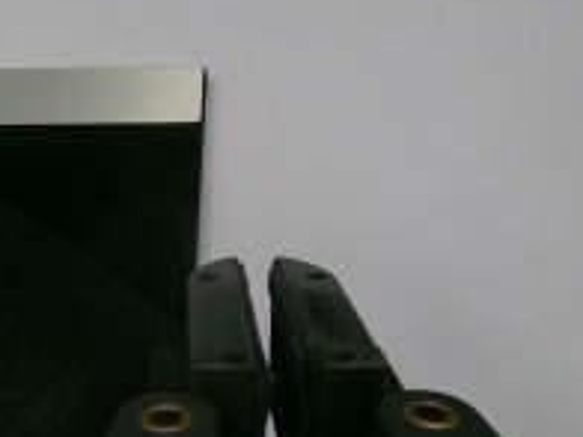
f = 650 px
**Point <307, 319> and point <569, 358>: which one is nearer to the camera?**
Point <307, 319>

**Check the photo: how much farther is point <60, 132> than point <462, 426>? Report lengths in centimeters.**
13.7 centimetres

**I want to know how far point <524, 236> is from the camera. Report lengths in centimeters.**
19.8 centimetres

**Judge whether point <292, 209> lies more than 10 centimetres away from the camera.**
Yes

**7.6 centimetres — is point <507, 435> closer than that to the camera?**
No

